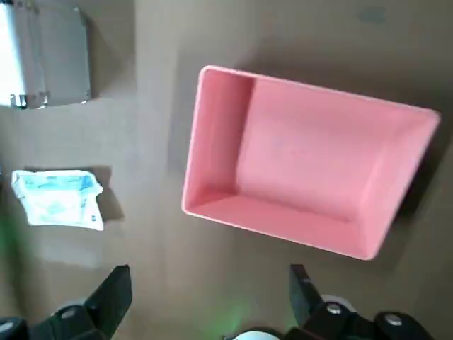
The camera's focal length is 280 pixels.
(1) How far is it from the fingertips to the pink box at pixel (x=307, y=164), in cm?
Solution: It's 38.2 cm.
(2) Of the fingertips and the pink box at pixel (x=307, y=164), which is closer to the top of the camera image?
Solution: The pink box at pixel (x=307, y=164) is closer to the top edge than the fingertips.
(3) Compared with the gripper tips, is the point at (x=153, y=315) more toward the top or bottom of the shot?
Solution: The point at (x=153, y=315) is nearer the bottom of the shot than the gripper tips.
